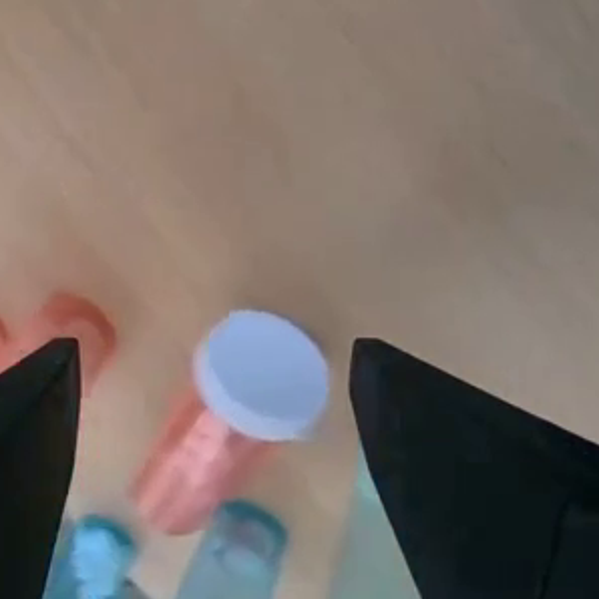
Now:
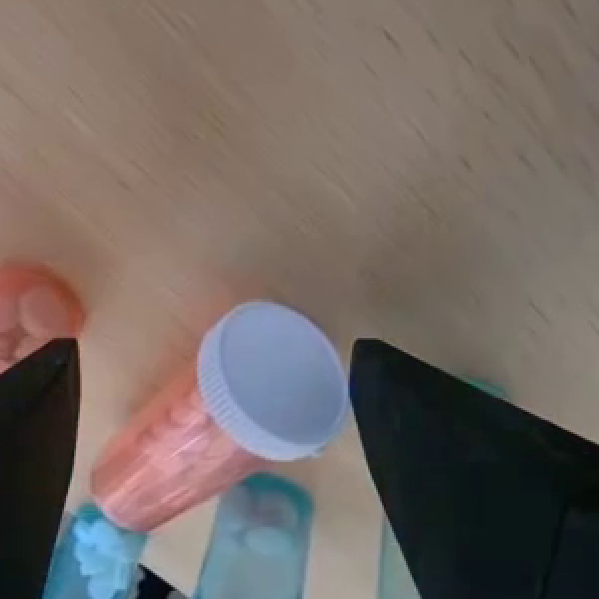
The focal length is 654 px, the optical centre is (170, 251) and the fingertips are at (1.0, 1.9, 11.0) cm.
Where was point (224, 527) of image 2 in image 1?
[206, 545]
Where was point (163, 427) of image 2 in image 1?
[182, 438]
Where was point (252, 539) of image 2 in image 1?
[230, 558]
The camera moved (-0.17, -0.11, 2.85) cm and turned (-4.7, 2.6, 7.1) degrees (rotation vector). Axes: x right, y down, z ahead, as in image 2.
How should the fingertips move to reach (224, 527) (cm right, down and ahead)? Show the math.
Same point in image 1: (206, 545)
Lens distortion: small
Without the rotation = (206, 545) rotated by (4.7, -2.6, -7.1) degrees = (207, 478)
Disparity in y = 478 - 527 = -49 px
Pixels from centre = 478 - 251 = 227 px
Depth = (focal length · move down - pixels from centre · move ahead) / disparity = (654 · (-0.11) - 227 · 2.85) / (-49) = (-71.94 - 646.95) / (-49) = -718.89 / (-49) = 14.7 cm
Right of the camera = (x - centre x) · depth / focal length = (224 - 170) · 14.7 / 654 = 1.2 cm
Down from the camera = (y - centre y) · depth / focal length = (527 - 251) · 14.7 / 654 = 6.2 cm
From the fingertips = (right, down, depth) - fingertips = (1.2, 6.2, 14.7) - (1.0, 1.9, 11.0) = (0.2, 4.3, 3.7) cm
Is that point where the fingertips would close? no
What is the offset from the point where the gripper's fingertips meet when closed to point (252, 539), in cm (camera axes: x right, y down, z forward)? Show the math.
Same point in image 1: (230, 558)
Lens distortion: small
Without the rotation = (230, 558) rotated by (4.7, -2.6, -7.1) degrees = (232, 486)
Disparity in y = 486 - 539 = -53 px
Pixels from centre = 486 - 251 = 235 px
Depth = (focal length · move down - pixels from centre · move ahead) / disparity = (654 · (-0.11) - 235 · 2.85) / (-53) = (-71.94 - 669.75) / (-53) = -741.69 / (-53) = 14.0 cm
Right of the camera = (x - centre x) · depth / focal length = (252 - 170) · 14.0 / 654 = 1.8 cm
Down from the camera = (y - centre y) · depth / focal length = (539 - 251) · 14.0 / 654 = 6.2 cm
From the fingertips = (right, down, depth) - fingertips = (1.8, 6.2, 14.0) - (1.0, 1.9, 11.0) = (0.8, 4.3, 3.0) cm
Is that point where the fingertips would close? no
